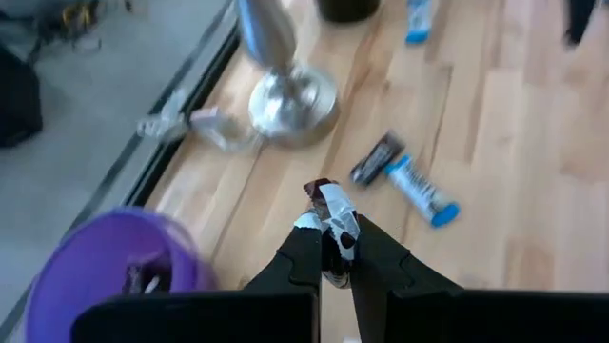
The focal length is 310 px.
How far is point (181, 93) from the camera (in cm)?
48.4
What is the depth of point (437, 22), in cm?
47.8
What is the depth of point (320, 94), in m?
0.41
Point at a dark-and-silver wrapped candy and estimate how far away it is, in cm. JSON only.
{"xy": [330, 204], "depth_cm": 10.1}
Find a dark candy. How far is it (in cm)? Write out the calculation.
Pixel: (378, 157)
Opposite edges: (355, 182), (398, 139)
Size in pixels = √((398 - 355)² + (182 - 139)²) = 61 px
Physical size ≈ 7.9 cm
Distance = focal length · physical size / size in pixels = 310 · 7.9 / 61 = 40.1 cm
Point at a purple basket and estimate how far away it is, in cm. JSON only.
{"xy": [100, 277], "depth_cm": 32.9}
